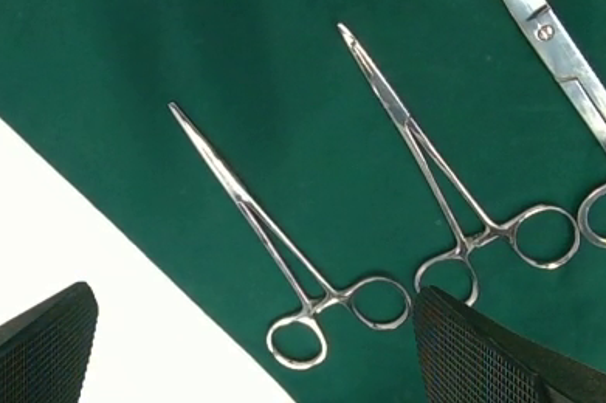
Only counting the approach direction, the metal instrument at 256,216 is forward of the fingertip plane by 6.9 cm.
